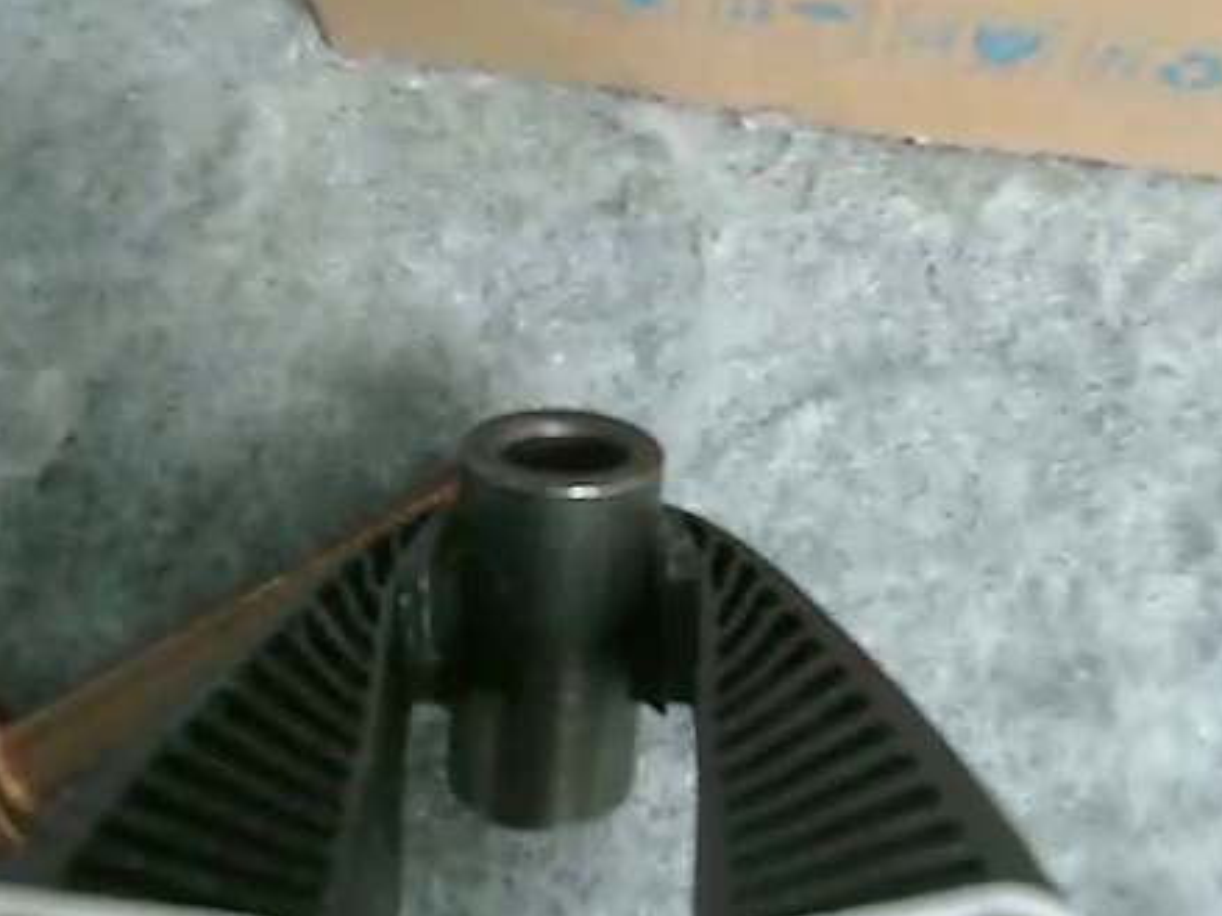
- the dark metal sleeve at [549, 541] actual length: 4 cm
